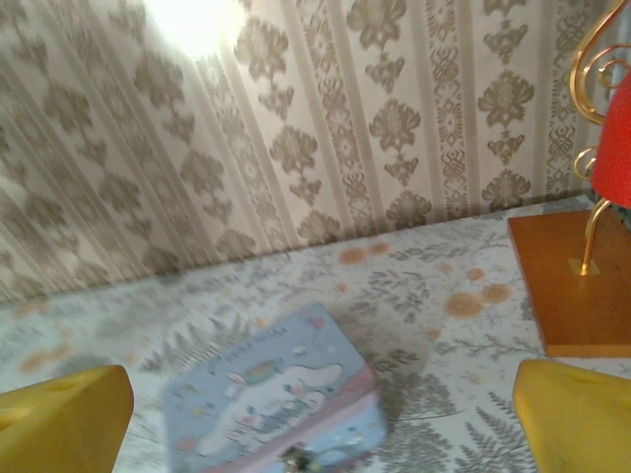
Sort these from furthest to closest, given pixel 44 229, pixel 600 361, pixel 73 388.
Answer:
pixel 44 229 → pixel 600 361 → pixel 73 388

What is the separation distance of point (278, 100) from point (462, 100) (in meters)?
0.24

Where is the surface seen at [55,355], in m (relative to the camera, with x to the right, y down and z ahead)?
(-0.391, 0.177, 0.566)

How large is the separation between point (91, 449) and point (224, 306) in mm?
487

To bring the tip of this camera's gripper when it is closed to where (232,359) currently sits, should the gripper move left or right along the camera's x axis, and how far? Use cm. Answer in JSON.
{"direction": "left", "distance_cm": 8.3}

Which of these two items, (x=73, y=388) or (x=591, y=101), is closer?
(x=73, y=388)

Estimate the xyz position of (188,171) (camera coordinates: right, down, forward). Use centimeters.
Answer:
(-19.0, -9.4, 56.4)

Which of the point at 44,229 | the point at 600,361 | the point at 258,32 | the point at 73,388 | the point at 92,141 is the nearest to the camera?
the point at 73,388

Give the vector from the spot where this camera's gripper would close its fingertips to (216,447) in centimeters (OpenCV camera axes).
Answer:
(-8.0, 12.7, 20.1)

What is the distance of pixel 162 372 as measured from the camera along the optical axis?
1.578ft

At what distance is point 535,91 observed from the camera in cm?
48.0

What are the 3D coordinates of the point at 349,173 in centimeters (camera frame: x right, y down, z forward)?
(4.5, -9.0, 55.5)

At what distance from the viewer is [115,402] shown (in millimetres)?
87

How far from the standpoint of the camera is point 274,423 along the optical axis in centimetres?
29.8

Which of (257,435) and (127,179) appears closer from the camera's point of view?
(257,435)

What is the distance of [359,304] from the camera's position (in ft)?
1.60

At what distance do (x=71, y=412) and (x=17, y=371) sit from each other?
0.65 metres

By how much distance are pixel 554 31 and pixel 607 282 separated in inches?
11.46

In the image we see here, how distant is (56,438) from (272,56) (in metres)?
0.48

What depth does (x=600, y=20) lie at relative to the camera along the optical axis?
0.957ft

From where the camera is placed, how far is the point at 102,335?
0.57 meters

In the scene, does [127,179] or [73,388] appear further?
[127,179]

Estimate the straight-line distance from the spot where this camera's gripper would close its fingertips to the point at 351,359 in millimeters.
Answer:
247

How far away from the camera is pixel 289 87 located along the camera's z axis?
0.49 m

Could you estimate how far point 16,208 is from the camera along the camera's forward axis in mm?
615

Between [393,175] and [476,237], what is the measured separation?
0.472 feet

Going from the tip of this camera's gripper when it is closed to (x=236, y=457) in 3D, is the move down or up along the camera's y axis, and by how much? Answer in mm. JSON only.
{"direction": "down", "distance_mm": 128}
